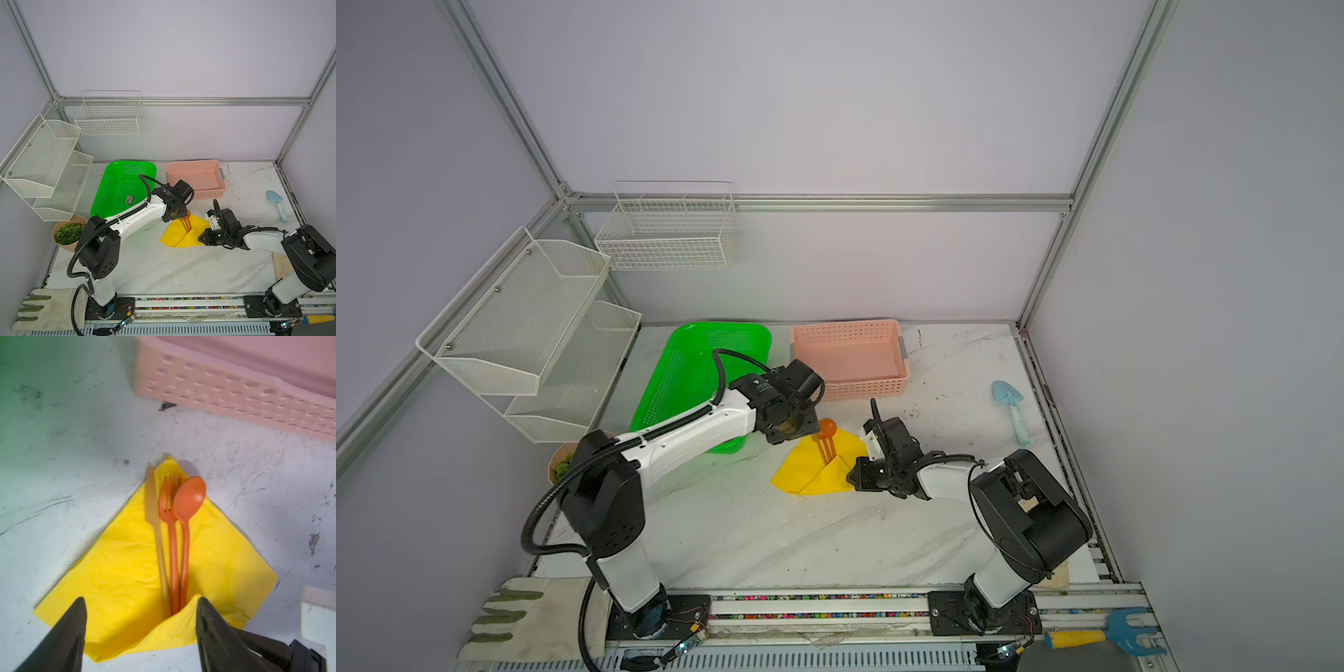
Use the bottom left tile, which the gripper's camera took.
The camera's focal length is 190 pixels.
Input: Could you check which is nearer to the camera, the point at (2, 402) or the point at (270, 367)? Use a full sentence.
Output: In this photo, of the point at (2, 402) and the point at (270, 367), the one closer to the camera is the point at (2, 402).
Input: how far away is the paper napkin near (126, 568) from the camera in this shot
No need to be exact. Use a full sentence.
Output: The depth of the paper napkin near (126, 568) is 191 millimeters.
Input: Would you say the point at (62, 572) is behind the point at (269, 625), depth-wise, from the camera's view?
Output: No
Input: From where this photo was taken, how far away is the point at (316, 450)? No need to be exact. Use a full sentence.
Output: The distance from the camera to the point at (316, 450) is 255 millimeters.
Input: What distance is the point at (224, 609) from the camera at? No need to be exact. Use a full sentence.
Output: By my estimate, the point at (224, 609) is 236 millimeters from the camera.
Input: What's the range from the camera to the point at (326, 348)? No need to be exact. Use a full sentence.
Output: From the viewpoint of this photo, the point at (326, 348) is 236 millimeters away.
